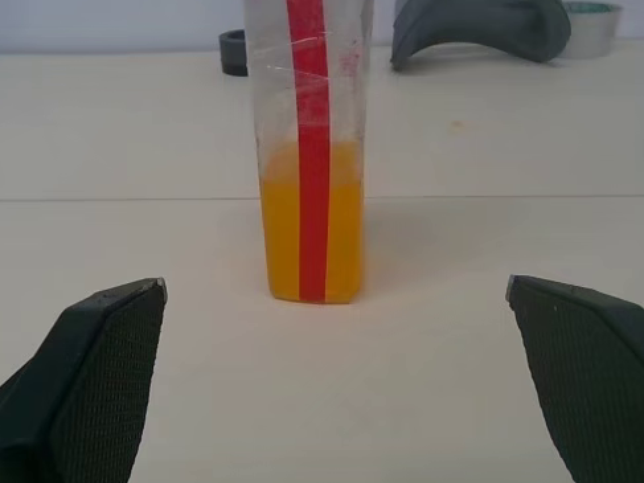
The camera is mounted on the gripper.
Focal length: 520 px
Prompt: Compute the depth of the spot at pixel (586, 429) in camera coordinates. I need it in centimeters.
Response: 7.9 centimeters.

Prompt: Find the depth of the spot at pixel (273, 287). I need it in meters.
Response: 0.234 meters.

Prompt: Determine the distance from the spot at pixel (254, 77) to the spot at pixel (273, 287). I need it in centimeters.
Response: 9.2 centimeters.

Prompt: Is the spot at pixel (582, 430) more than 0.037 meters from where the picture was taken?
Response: Yep.

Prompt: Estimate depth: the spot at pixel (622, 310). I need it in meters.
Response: 0.077 meters.

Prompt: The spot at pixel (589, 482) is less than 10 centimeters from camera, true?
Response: Yep.

